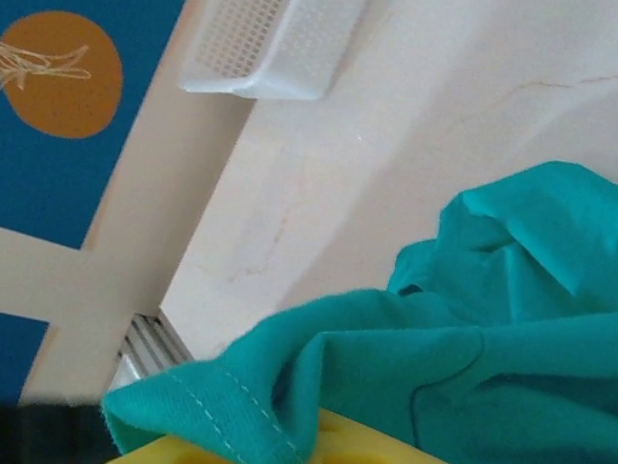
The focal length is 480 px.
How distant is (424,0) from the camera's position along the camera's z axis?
509 mm

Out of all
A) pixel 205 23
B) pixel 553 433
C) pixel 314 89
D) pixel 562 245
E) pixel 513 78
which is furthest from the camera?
pixel 205 23

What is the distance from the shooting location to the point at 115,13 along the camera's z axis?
636mm

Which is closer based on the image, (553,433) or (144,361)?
(553,433)

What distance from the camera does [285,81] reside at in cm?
52.5

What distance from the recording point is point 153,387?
7.5 centimetres

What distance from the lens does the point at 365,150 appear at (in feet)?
1.641

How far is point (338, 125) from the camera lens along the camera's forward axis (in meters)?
0.547

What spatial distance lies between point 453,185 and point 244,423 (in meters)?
0.371

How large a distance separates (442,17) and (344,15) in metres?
0.118

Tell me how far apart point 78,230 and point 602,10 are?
65.7cm

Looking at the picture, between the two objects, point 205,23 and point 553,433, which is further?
point 205,23

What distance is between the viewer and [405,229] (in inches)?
16.91

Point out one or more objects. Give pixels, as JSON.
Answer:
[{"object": "shirt", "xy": [521, 362]}, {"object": "white mesh basket", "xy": [279, 23]}]

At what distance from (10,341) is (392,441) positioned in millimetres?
760

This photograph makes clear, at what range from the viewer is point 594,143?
337mm

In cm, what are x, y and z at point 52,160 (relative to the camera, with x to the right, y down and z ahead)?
(-35.4, -9.9, 63.7)

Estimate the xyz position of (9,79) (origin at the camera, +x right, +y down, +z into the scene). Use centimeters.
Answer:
(-38.0, -19.4, 58.3)
